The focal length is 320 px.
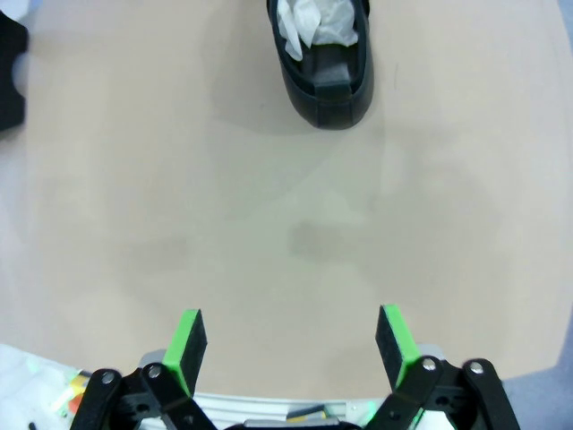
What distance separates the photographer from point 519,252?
0.29 meters

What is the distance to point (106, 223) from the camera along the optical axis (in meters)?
0.35

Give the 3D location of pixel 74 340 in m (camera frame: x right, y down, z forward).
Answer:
(-0.324, 0.182, 0.400)

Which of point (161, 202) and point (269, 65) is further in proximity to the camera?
point (161, 202)

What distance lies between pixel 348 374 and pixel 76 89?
484mm

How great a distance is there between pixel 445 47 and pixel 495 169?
0.438ft

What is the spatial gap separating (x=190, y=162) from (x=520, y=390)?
181.5 centimetres

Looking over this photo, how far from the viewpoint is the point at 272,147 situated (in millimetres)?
311

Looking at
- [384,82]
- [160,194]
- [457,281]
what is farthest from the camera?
[160,194]

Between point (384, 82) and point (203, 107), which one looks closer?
point (384, 82)

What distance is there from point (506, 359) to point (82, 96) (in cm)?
62.1

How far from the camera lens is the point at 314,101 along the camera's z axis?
0.21 metres

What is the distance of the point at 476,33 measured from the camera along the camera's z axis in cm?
25.9

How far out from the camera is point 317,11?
227 millimetres

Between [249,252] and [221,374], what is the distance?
165 mm

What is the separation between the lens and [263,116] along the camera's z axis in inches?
12.09

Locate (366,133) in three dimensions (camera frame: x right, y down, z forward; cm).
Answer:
(7.6, -8.4, 29.6)

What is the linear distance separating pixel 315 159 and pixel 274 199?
0.06 meters

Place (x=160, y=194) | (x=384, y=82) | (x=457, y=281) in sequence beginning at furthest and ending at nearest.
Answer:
(x=160, y=194) → (x=457, y=281) → (x=384, y=82)

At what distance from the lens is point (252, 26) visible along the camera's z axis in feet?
0.96

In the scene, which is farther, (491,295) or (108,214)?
(108,214)

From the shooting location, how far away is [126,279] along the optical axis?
1.189ft

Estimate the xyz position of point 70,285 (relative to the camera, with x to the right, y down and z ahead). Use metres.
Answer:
(-0.304, 0.090, 0.382)
